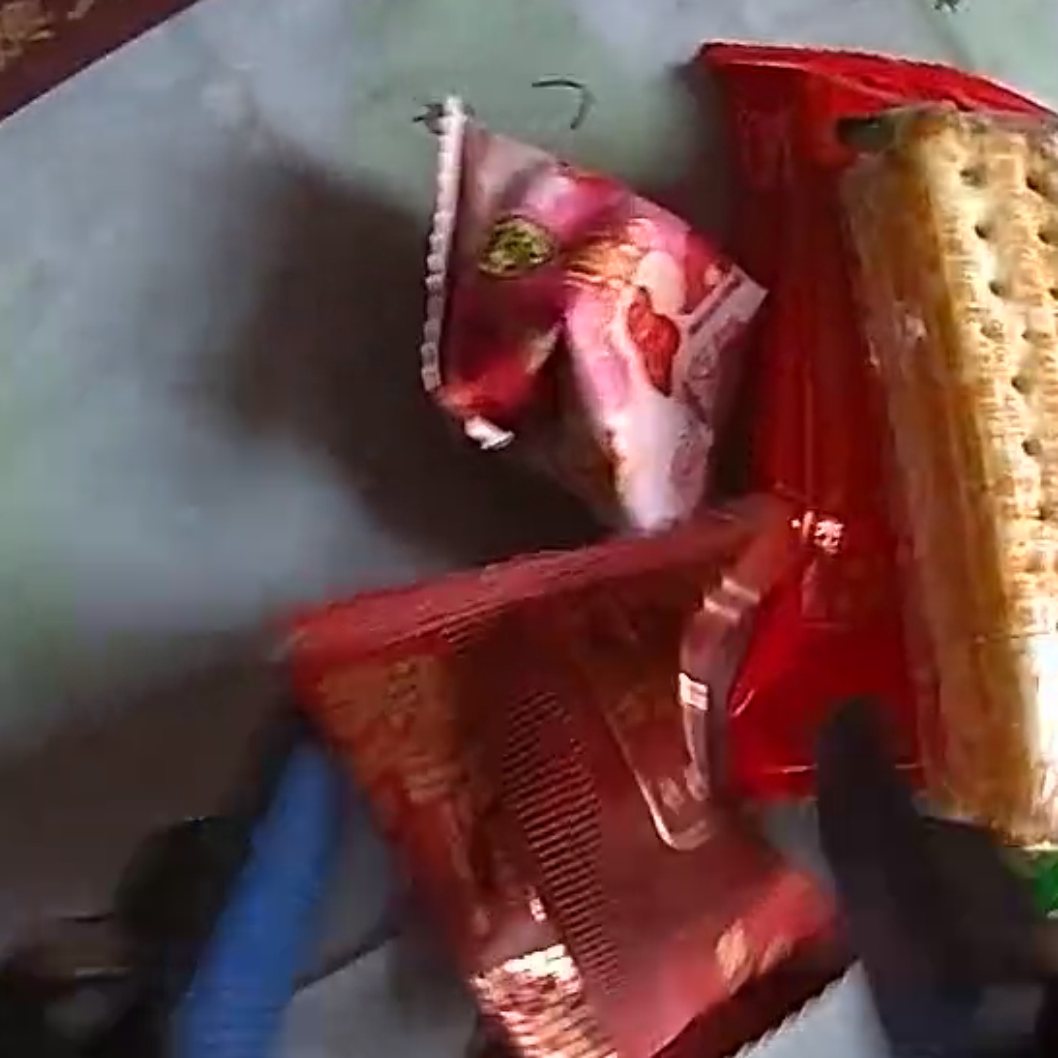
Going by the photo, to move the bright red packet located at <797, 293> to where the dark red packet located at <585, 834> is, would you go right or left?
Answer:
Left
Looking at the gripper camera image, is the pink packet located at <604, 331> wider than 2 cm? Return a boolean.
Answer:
True
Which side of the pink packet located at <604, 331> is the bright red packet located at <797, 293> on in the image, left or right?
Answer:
Right
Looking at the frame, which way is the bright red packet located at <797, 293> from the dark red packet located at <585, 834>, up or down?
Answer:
Up
